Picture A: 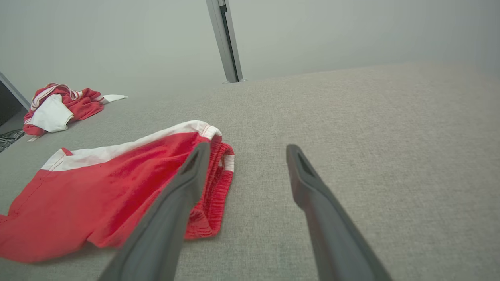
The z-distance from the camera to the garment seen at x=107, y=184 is 0.185 m.
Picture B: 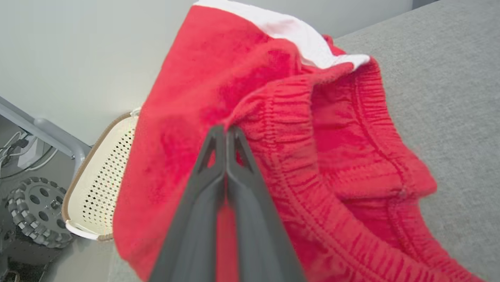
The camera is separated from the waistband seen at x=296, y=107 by 0.124 m.
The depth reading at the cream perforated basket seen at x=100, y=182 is 0.694 m.
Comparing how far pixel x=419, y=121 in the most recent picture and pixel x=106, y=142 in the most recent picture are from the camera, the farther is pixel x=106, y=142 in the most recent picture.
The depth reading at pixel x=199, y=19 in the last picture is 0.174 m.
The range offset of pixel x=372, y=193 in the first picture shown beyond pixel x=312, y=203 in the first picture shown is 0.112 m.
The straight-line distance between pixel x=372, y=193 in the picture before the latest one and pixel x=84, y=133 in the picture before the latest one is 0.484 m.
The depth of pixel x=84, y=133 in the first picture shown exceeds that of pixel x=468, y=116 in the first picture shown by 0.134 m.
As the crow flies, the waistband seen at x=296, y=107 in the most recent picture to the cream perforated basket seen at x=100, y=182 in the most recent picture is 0.727 m.
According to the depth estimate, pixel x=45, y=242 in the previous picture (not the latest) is 0.177 m from the camera.
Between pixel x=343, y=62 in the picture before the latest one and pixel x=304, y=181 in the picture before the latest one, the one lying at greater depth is pixel x=343, y=62 in the picture before the latest one.
